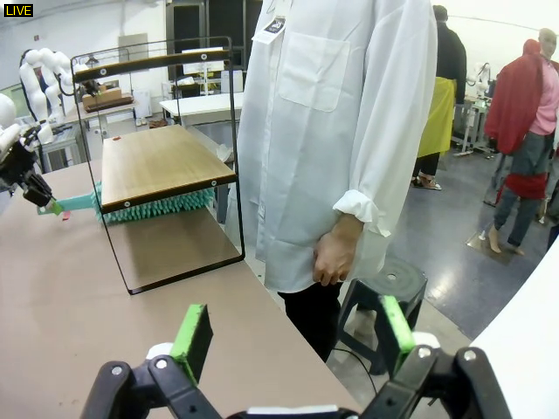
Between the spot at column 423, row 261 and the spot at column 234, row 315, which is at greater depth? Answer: the spot at column 423, row 261
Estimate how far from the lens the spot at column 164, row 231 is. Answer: approximately 62.7 cm
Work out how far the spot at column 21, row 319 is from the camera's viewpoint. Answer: approximately 38.0 cm
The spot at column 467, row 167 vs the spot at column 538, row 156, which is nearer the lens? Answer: the spot at column 538, row 156
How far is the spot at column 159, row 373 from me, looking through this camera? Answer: approximately 8.8 cm
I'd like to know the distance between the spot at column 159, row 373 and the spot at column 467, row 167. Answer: approximately 399.1 cm
